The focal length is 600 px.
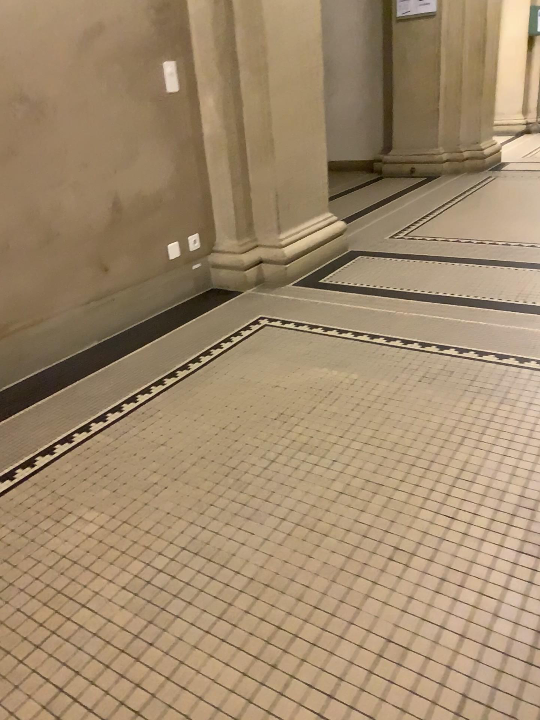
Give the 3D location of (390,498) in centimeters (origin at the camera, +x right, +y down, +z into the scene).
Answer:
(35, 41, 169)

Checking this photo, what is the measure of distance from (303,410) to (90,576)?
948 millimetres

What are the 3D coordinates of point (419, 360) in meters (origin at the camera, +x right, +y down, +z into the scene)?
(0.62, 0.03, 2.47)

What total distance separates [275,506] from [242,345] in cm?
117

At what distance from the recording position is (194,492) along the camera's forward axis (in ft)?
5.89

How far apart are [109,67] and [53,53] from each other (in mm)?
317

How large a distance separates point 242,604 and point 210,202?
261 cm

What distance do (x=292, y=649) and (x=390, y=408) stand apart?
3.43 ft

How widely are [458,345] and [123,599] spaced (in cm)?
173

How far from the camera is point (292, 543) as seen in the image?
1562 mm

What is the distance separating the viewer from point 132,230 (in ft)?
10.0

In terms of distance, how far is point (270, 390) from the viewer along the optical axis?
2338 mm

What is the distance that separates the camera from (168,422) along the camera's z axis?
7.18 ft

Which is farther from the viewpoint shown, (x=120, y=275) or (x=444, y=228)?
(x=444, y=228)

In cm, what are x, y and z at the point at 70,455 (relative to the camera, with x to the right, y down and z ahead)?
(-68, 35, 204)

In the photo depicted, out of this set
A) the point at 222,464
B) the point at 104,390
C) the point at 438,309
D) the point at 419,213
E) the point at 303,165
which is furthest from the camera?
the point at 419,213

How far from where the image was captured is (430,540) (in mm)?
1524

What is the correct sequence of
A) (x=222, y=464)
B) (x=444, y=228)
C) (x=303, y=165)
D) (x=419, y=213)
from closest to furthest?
(x=222, y=464) → (x=303, y=165) → (x=444, y=228) → (x=419, y=213)

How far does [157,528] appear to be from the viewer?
5.43 feet

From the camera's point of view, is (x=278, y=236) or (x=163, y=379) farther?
(x=278, y=236)

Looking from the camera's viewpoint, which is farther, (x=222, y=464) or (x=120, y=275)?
(x=120, y=275)

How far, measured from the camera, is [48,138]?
2586 mm

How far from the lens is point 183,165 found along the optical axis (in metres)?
3.28
